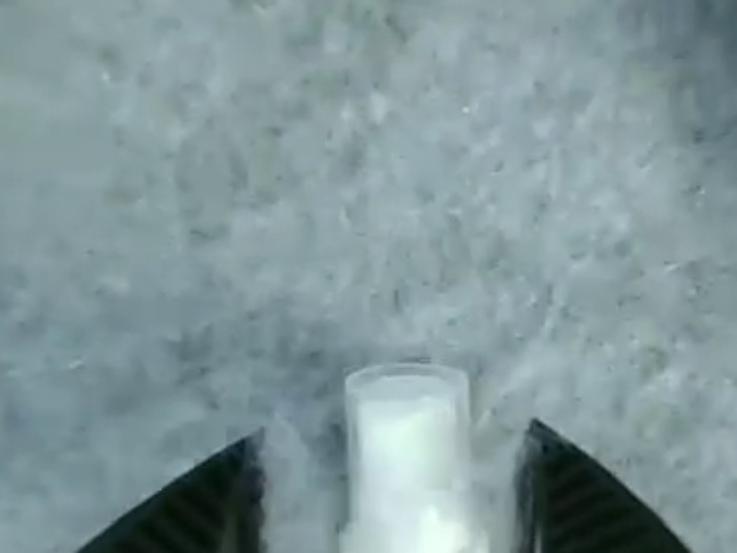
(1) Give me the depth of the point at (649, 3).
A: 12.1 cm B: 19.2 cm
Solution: A
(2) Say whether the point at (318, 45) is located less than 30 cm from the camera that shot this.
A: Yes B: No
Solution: A
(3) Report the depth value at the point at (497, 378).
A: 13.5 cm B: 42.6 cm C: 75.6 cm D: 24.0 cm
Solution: A
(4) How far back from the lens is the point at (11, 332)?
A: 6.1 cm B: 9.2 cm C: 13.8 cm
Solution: C
